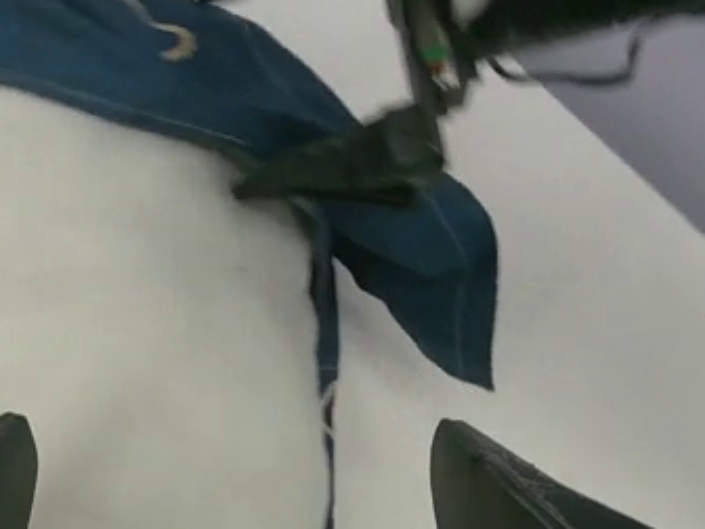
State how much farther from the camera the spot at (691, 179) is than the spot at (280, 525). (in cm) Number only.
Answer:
47.7
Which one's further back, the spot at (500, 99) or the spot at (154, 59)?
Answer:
spot at (500, 99)
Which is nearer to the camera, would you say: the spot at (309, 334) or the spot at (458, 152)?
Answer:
spot at (309, 334)
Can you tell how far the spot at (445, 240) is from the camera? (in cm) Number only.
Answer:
38.8
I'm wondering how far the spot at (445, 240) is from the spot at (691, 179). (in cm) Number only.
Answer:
48.5
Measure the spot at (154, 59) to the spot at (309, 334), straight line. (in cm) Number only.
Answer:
14.6
